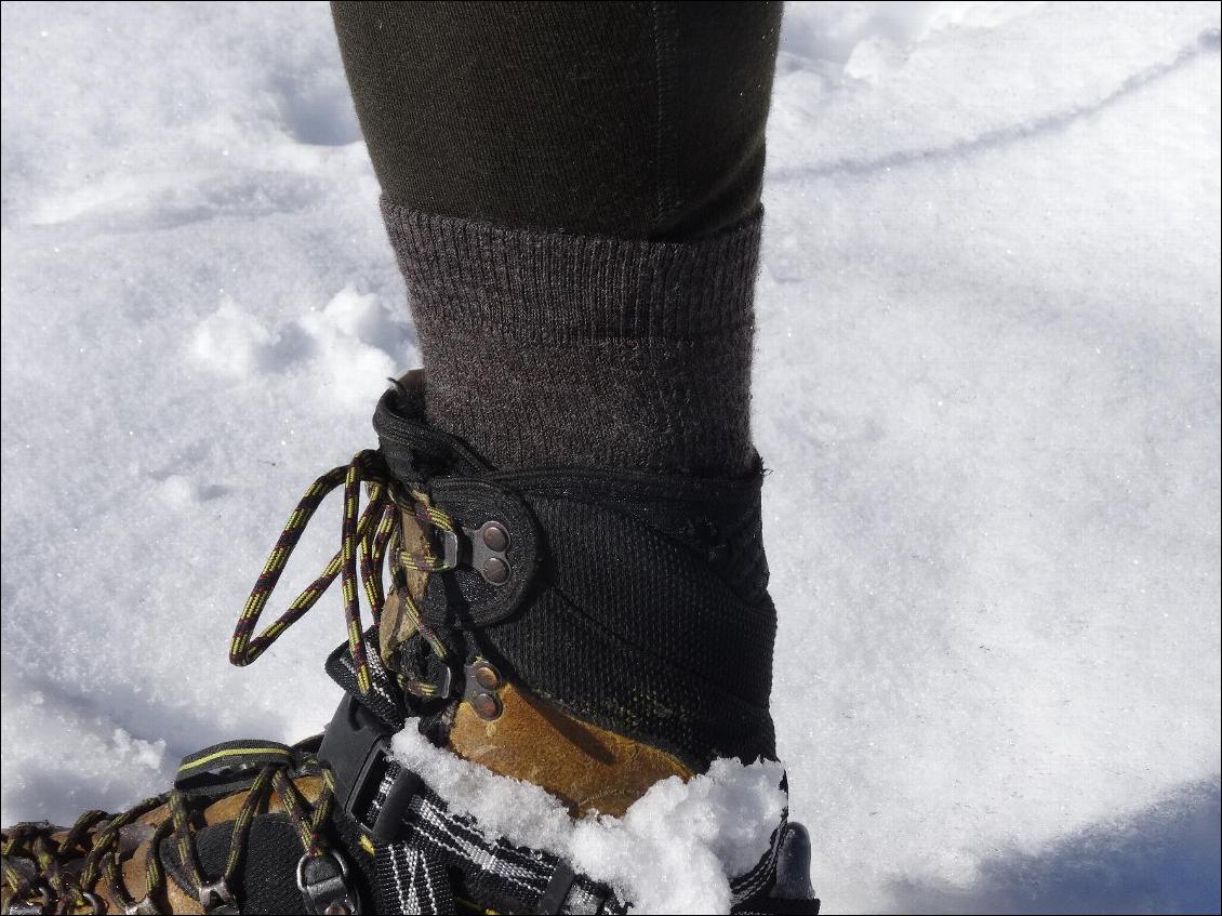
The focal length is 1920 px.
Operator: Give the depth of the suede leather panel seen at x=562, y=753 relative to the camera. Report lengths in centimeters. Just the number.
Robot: 59.8
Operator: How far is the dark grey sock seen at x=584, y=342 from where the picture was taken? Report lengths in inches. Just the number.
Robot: 22.7
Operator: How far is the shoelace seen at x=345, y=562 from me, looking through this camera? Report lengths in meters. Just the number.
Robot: 0.626
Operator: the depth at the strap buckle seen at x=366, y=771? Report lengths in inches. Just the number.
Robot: 24.0
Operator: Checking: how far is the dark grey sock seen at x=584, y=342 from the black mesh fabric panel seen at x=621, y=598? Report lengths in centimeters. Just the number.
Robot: 8.0
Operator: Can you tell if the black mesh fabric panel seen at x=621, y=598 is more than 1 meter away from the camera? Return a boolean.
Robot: False
